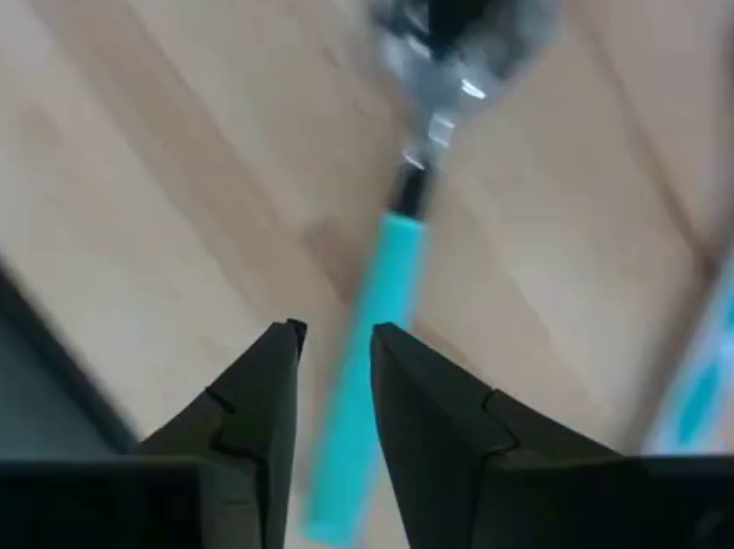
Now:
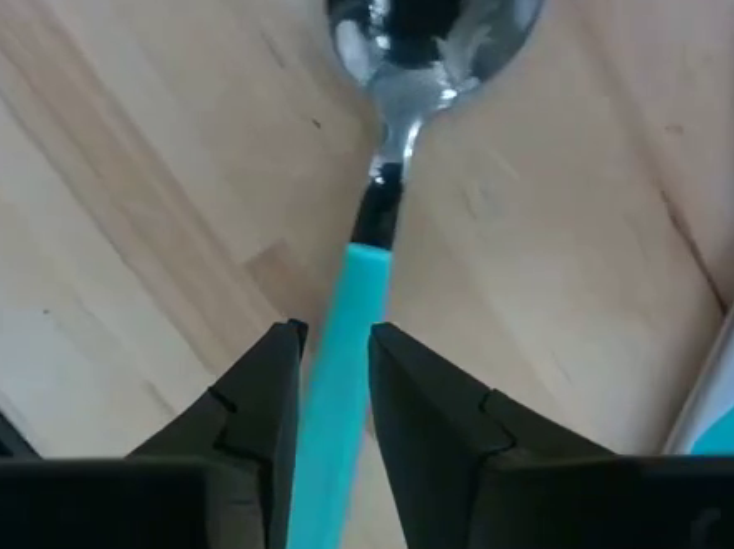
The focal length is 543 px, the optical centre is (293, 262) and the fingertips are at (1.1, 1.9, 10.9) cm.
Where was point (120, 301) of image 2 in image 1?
[191, 267]
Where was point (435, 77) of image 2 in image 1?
[466, 77]
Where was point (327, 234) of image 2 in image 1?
[370, 210]
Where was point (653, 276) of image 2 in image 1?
[647, 248]
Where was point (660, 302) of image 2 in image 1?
[653, 271]
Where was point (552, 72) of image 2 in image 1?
[563, 72]
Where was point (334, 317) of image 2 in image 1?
[370, 285]
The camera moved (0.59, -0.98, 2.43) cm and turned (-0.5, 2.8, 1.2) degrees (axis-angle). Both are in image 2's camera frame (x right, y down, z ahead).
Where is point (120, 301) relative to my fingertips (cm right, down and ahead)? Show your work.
In image 1: (191, 267)
Lens distortion: small
Corrected for the turn = (191, 267) rotated by (0.5, -2.8, -1.2) degrees = (163, 265)
Parallax in x = 163 - 120 = 43 px
Pixels from centre = 163 - 293 = -130 px
Depth = (focal length · move right - pixels from centre · move ahead) / parallax = (543 · 0.59 - (-130) · 2.43) / 43 = (320.37 - (-315.9)) / 43 = 636.27 / 43 = 14.8 cm
Right of the camera = (x - centre x) · depth / focal length = (120 - 293) · 14.8 / 543 = -4.7 cm
Down from the camera = (y - centre y) · depth / focal length = (301 - 262) · 14.8 / 543 = 1.1 cm
From the fingertips = (right, down, depth) - fingertips = (-4.7, 1.1, 14.8) - (1.1, 1.9, 10.9) = (-5.8, -0.8, 3.9) cm
Would closing now pinch that exact spot? no
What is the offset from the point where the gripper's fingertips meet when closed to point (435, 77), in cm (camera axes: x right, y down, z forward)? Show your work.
In image 1: (466, 77)
Lens distortion: small
Corrected for the turn = (466, 77) rotated by (0.5, -2.8, -1.2) degrees = (434, 71)
Parallax in y = 71 - 77 = -6 px, too small to triangulate
Depth by eye ≈ 10.5 cm
Right of the camera = (x - centre x) · depth / focal length = (435 - 293) · 10.5 / 543 = 2.7 cm
Down from the camera = (y - centre y) · depth / focal length = (77 - 262) · 10.5 / 543 = -3.6 cm
From the fingertips = (right, down, depth) - fingertips = (2.7, -3.6, 10.5) - (1.1, 1.9, 10.9) = (1.6, -5.5, -0.4) cm
Would closing now pinch that exact spot? no
